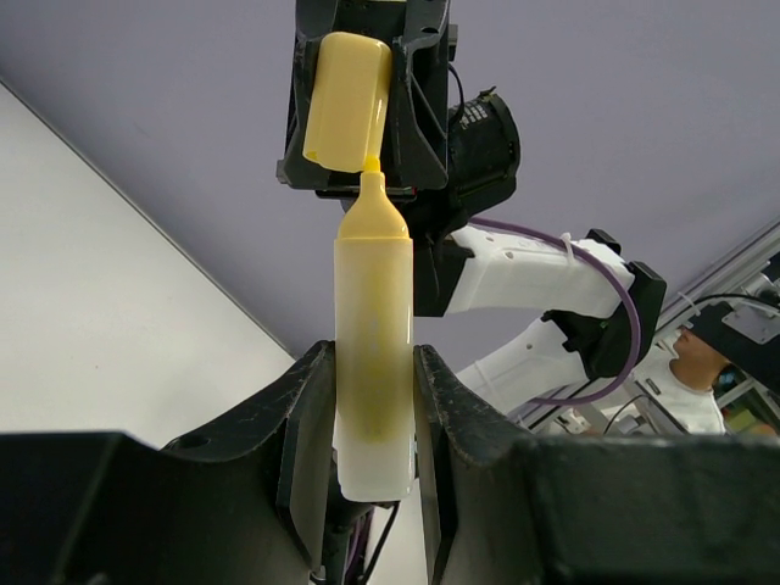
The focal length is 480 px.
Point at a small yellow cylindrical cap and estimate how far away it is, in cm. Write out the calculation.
Pixel: (345, 127)
Endpoints: (338, 171), (360, 35)
Size in pixels = sqrt((360 - 338)^2 + (171 - 35)^2) = 138 px
Physical size: about 4.1 cm
Distance from the camera = focal length * physical size / size in pixels = 480 * 4.1 / 138 = 14.3 cm
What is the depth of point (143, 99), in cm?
70.5
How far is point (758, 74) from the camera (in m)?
0.670
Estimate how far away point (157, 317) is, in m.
0.560
